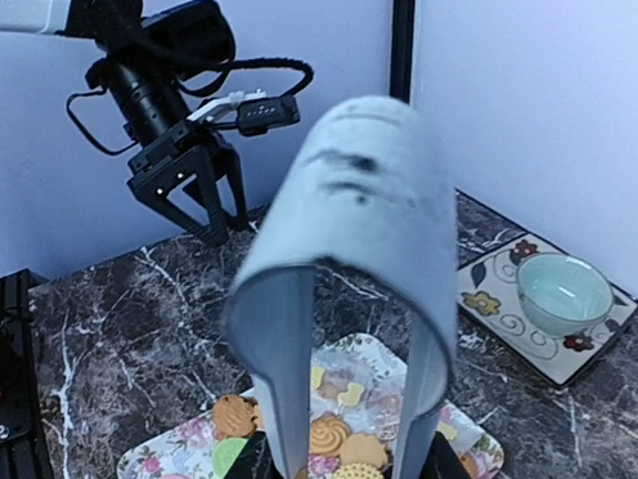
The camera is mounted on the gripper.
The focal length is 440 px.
**Question:** Euclidean distance, fingertips → the floral tray @ (359, 358), in centimeters? Roughly is fine.
**Answer:** 37 centimetres

**Question:** Looking at this photo, what's the depth of the golden cookie @ (362, 448), in centimeters? Roughly is fine.
**Answer:** 35 centimetres

**Question:** In this picture, the golden cookie @ (362, 448) is left of the gripper or right?
**Answer:** right

